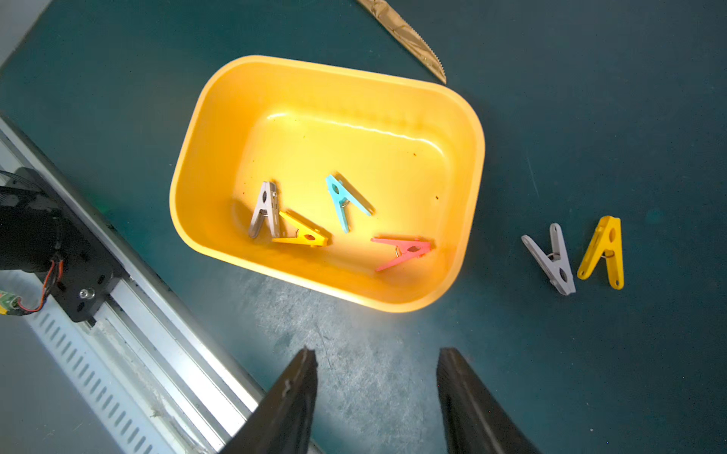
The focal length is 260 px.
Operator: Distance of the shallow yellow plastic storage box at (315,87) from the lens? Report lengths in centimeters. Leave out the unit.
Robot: 24.7
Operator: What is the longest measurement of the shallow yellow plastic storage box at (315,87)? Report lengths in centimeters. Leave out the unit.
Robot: 25.1
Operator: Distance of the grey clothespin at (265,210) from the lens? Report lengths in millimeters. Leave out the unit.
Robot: 265
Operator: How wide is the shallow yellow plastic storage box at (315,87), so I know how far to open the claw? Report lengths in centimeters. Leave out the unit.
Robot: 17.3
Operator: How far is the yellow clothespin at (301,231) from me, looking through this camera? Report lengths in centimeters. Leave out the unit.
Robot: 25.5
